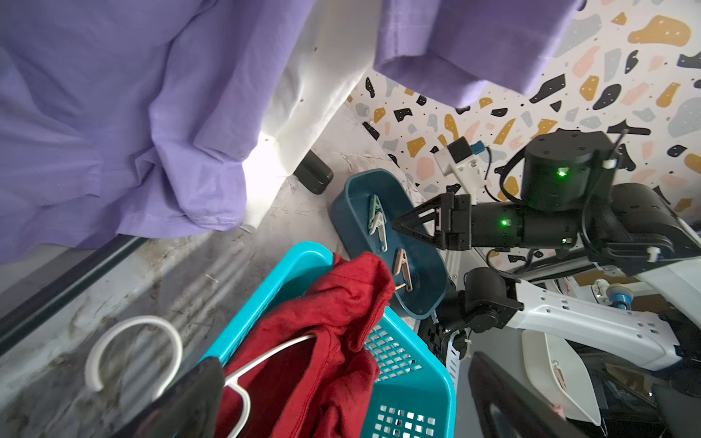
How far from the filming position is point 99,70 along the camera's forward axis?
0.593 feet

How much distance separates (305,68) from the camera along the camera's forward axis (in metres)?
0.235

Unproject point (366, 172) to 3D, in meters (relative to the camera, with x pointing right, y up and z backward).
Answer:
(0.036, 0.091, -0.434)

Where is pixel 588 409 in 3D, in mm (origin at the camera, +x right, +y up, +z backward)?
(620, -433, -626)

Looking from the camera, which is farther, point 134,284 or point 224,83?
point 134,284

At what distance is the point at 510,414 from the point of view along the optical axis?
0.071m

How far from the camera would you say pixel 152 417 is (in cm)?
6.3

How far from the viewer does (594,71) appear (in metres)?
0.452

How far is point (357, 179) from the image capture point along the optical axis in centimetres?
41.8

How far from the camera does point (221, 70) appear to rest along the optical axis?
0.662 feet

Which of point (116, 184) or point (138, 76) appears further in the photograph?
point (116, 184)

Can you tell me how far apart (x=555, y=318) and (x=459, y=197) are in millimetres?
244

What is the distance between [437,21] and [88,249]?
0.329 m

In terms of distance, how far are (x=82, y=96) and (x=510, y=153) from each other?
71.1cm

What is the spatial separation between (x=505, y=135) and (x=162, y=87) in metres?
0.638

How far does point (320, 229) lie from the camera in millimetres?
404

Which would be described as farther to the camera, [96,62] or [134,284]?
[134,284]
